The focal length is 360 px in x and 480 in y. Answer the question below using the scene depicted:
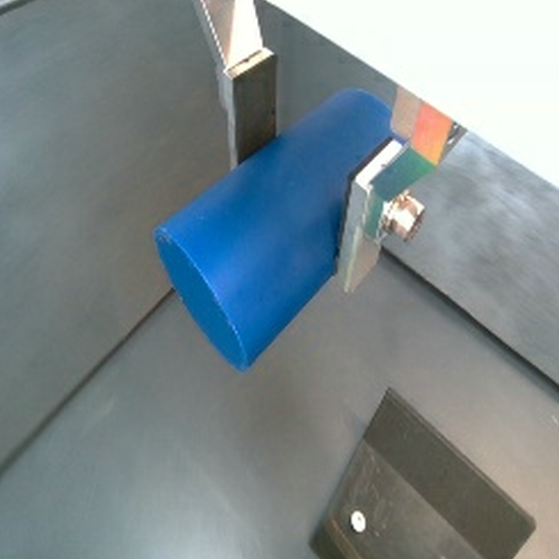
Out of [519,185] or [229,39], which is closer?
[229,39]

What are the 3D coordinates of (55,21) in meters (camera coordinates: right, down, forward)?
(-0.179, -0.155, 0.284)

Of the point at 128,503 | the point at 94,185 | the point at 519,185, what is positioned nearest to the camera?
the point at 128,503

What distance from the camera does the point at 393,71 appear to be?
0.247ft

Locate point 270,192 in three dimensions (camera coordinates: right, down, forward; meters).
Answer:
(-0.003, -0.024, 0.134)

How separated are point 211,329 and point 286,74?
0.35m

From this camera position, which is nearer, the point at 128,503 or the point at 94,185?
the point at 128,503

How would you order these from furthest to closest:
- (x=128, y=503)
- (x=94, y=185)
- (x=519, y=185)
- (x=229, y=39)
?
(x=519, y=185) → (x=94, y=185) → (x=128, y=503) → (x=229, y=39)

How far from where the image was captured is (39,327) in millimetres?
285

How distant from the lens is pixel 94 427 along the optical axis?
0.30 metres

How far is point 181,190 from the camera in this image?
1.160 ft

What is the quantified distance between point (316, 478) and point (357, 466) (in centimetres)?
3.4

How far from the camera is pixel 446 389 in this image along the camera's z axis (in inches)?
13.01

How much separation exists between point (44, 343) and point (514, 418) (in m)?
0.41

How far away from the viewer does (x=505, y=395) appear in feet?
1.09

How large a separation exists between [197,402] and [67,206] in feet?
0.54

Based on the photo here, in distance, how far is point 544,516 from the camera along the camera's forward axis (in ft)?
0.94

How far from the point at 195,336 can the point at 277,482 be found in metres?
0.12

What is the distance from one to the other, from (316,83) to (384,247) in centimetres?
16.3

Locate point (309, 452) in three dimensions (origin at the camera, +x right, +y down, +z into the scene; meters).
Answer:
(0.025, 0.109, 0.298)

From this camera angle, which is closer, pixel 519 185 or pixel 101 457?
pixel 101 457

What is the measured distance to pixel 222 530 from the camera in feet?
0.88

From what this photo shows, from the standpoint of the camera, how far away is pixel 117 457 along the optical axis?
0.29 m
